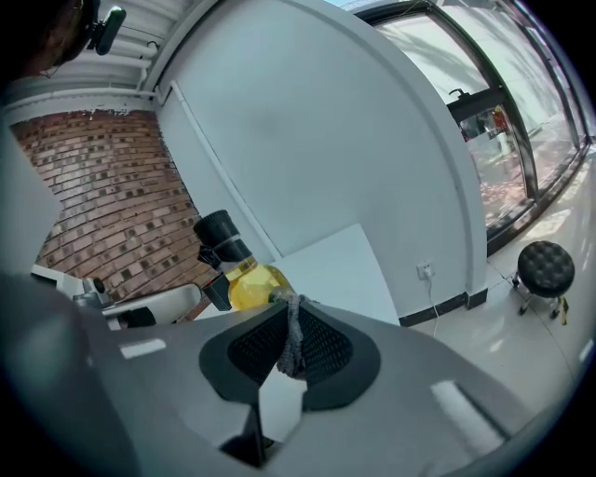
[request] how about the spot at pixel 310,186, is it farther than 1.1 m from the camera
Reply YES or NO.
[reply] NO
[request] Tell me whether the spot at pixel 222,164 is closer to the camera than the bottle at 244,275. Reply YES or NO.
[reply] NO
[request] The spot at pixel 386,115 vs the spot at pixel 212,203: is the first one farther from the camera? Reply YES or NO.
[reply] NO
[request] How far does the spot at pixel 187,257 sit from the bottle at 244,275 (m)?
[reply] 0.819 m
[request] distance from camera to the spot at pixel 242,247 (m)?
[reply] 0.109 m
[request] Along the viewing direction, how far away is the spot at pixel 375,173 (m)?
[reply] 0.440 m
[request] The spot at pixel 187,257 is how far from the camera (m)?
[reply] 0.674 m
